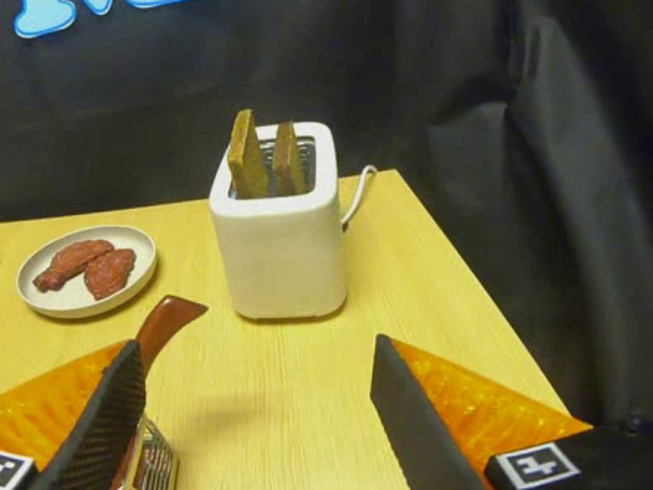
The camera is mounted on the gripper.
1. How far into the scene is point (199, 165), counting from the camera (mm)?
808
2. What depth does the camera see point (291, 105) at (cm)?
78.6
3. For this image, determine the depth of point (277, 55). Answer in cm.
73.2
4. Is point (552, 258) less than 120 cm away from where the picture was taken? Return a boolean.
True
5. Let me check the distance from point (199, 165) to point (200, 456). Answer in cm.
59.8
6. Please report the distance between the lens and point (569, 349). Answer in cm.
79.6
